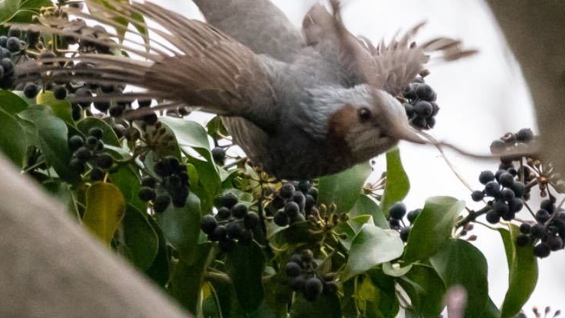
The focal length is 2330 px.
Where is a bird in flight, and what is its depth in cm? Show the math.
Location: (242, 49)
Opposite edges: (61, 11), (427, 138)
Size in the image = √((427 − 61)² + (138 − 11)²) = 387 px
Physical size ≈ 21.8 cm
Depth = focal length × physical size / size in the image = 2330 × 21.8 / 387 = 131.3 cm
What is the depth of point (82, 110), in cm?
123.4
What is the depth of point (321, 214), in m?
1.242
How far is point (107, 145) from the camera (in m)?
1.217
